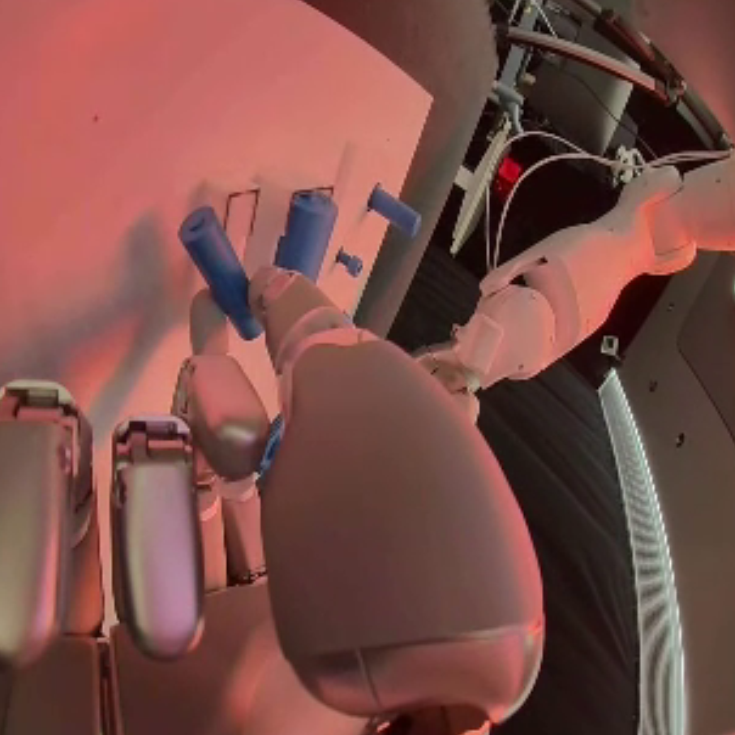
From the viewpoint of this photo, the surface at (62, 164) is 2 inches away.
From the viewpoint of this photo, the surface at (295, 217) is 5 inches away.
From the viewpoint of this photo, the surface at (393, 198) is 10 inches away.
